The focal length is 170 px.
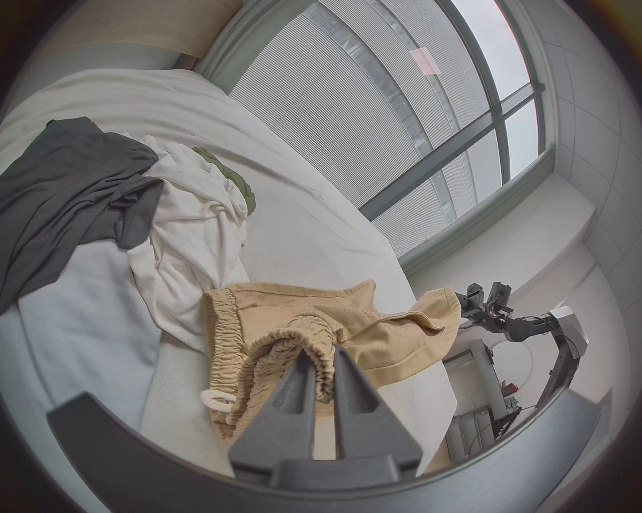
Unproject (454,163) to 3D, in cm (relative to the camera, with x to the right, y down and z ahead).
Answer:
(113.0, -79.0, 111.5)

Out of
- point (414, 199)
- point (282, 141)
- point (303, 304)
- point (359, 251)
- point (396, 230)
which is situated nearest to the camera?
point (303, 304)

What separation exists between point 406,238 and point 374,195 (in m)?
0.592

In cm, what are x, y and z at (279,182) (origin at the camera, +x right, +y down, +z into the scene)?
(-12.1, -22.1, 47.9)

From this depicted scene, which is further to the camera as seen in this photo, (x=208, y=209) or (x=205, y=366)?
(x=208, y=209)

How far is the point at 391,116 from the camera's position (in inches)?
37.05

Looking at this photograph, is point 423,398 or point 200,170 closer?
point 200,170

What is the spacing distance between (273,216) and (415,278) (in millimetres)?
2024

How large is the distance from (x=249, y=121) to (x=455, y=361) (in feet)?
9.913

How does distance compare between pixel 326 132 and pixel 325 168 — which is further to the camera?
pixel 325 168

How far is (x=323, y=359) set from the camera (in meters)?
0.065

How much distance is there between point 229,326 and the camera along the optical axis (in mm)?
153

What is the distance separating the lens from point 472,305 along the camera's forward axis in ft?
1.077

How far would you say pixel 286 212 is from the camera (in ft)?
1.375

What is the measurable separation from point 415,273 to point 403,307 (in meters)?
1.318

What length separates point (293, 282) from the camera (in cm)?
30.6

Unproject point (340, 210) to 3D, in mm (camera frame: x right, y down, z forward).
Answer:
(97, -225, 816)

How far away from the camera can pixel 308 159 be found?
1.106 meters

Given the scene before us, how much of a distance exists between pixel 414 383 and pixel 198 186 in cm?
68.5

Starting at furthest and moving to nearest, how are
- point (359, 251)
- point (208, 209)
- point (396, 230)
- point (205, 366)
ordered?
point (396, 230) → point (359, 251) → point (208, 209) → point (205, 366)

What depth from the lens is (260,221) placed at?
32.6 cm

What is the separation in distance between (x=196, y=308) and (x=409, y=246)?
191.8 cm

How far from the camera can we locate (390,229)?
1.562m
